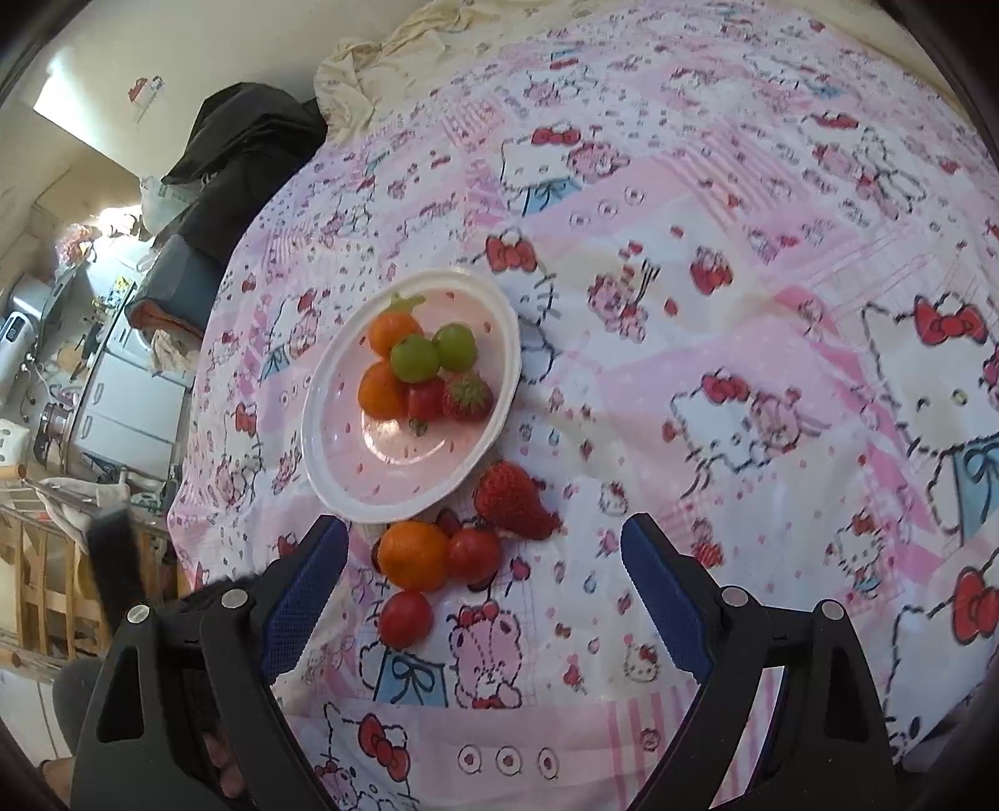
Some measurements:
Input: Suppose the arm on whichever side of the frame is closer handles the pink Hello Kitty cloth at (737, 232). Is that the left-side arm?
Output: no
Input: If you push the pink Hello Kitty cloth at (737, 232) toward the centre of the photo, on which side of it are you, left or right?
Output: right
